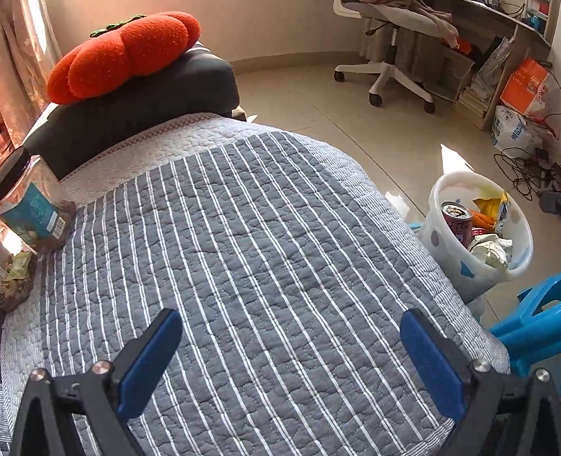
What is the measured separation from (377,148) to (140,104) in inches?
30.54

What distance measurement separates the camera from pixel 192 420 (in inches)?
7.32

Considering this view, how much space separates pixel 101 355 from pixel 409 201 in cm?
80.7

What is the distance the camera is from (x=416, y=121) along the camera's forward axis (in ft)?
3.381

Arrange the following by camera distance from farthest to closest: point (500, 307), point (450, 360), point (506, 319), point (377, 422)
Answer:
point (500, 307)
point (506, 319)
point (377, 422)
point (450, 360)

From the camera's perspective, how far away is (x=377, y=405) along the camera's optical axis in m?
0.192

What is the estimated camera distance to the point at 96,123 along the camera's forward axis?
403 millimetres

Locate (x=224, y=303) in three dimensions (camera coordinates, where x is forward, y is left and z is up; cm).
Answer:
(26.3, 5.9, -7.9)

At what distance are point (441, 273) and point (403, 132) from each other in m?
0.878

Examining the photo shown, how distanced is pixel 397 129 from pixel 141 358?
1143 millimetres

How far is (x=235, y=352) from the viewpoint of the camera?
0.231 metres

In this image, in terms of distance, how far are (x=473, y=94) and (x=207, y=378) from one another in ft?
5.452

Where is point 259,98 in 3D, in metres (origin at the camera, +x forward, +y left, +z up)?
(1.127, 0.105, 0.614)

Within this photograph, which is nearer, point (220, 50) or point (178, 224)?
point (178, 224)

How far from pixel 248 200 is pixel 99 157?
1.160 feet

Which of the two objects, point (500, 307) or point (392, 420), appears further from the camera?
point (500, 307)

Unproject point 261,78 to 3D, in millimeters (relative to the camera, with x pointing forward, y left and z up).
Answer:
(1294, 114, 841)

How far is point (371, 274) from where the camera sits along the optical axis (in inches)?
10.99

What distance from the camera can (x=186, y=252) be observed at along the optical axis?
0.994 ft

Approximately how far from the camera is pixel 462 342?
21.7cm

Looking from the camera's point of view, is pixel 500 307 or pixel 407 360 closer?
pixel 407 360

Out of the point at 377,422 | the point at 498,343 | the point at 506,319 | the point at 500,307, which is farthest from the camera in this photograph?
the point at 500,307

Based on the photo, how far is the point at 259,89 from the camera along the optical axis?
1.199m
